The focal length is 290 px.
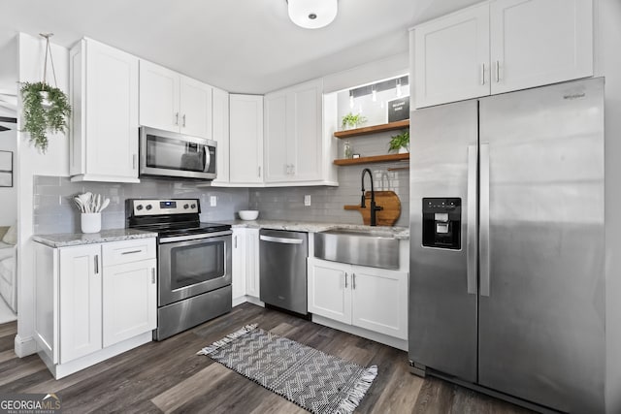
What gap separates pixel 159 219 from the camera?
9.71 ft

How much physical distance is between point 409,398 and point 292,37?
104 inches

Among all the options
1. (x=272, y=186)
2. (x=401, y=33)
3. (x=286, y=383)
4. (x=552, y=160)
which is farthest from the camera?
(x=272, y=186)

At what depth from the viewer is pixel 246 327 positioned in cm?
265

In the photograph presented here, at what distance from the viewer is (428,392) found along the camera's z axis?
1.79 m

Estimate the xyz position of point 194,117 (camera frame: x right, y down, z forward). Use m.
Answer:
(-1.22, -0.94, 3.04)

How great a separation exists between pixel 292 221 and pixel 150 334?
1.82m

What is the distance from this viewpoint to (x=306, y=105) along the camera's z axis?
10.3 ft

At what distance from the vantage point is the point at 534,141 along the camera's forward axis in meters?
1.56

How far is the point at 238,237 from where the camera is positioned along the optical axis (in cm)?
317

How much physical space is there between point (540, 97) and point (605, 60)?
0.33m

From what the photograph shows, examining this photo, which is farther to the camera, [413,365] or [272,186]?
[272,186]

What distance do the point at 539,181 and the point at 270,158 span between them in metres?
2.58

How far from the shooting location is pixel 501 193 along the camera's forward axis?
5.41 ft

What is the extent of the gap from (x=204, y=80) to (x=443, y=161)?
2.59 m

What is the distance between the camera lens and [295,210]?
144 inches

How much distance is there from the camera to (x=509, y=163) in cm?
163

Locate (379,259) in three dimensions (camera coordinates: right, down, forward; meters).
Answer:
(0.55, 0.42, 2.30)

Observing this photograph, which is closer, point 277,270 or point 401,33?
point 401,33

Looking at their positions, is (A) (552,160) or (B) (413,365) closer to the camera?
(A) (552,160)

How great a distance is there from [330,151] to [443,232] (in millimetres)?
1622

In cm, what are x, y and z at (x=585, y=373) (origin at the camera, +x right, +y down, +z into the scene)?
(139, 84, 145)

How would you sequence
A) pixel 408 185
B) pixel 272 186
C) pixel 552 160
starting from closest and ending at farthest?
1. pixel 552 160
2. pixel 408 185
3. pixel 272 186
